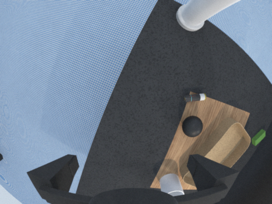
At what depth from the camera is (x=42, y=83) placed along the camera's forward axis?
1.043 m

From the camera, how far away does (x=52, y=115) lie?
1.120 metres

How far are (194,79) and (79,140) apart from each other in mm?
1198

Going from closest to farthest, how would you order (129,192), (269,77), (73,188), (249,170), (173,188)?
(129,192) → (173,188) → (249,170) → (269,77) → (73,188)

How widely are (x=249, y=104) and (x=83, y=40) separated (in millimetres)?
1214

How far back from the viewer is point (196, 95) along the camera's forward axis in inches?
13.96

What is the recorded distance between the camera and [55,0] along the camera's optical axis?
838 mm

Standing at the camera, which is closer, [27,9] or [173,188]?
[173,188]

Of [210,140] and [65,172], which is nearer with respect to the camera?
[65,172]

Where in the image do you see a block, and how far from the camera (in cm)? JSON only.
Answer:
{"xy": [258, 137], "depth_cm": 38.5}

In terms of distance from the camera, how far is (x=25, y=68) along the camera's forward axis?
1.005 m

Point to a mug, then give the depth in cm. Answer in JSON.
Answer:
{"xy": [171, 184], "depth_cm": 38.6}

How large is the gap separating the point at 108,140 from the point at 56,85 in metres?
0.961

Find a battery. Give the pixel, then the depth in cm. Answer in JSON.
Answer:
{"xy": [194, 97], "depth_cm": 35.3}

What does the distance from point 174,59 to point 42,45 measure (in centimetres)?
129.2

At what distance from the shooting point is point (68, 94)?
1.067 metres

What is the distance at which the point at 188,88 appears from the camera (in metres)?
0.368

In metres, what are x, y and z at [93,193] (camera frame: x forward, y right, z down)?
(0.489, -0.209, 0.448)

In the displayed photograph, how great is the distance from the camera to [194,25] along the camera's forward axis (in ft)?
0.971

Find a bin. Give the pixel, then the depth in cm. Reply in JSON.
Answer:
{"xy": [223, 148], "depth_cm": 41.8}

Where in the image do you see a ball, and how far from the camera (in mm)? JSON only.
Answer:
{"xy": [192, 126], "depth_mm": 332}

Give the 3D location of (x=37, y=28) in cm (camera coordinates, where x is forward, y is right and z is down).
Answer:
(90.6, -103.8, -77.3)
